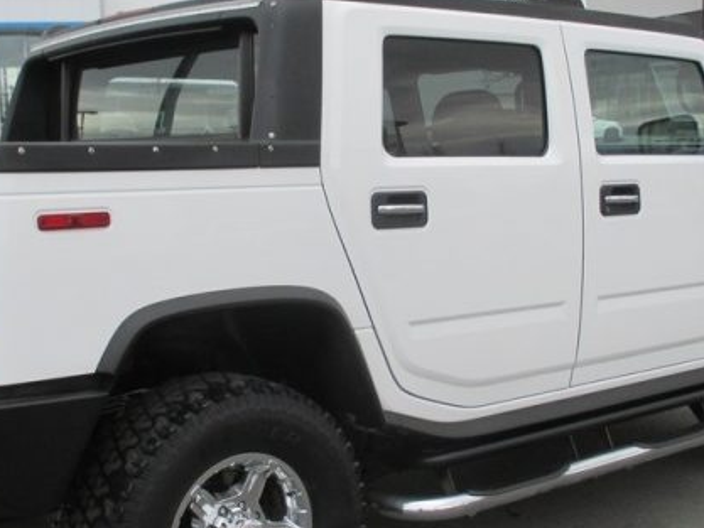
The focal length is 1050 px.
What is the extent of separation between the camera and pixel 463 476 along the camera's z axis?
4.46 metres

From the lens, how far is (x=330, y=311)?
3049mm

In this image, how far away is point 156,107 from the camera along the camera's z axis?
3.80 m

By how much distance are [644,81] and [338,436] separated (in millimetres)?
1935

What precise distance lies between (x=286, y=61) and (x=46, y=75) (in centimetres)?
167

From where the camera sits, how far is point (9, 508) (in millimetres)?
2598

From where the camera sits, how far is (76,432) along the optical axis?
2.63 metres

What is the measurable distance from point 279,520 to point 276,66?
134cm

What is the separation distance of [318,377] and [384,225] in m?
0.53

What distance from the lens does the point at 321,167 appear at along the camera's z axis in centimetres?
304

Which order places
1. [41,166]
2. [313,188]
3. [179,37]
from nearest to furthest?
[41,166] < [313,188] < [179,37]

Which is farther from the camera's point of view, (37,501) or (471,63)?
(471,63)

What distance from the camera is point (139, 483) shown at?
2.70m

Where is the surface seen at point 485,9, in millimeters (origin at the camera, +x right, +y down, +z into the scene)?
(446, -856, 3548)

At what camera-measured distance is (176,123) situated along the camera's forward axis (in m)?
3.70

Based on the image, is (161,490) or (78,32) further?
(78,32)

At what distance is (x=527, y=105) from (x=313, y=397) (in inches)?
49.4

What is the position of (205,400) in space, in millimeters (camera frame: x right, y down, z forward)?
(-405, 376, 2865)

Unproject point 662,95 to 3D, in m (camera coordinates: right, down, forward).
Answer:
(1.21, -0.66, 4.16)

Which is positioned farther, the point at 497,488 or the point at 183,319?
the point at 497,488

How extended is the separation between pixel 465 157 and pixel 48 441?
1.61 metres

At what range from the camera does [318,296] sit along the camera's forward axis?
3.01 m

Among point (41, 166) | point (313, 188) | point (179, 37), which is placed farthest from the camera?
point (179, 37)
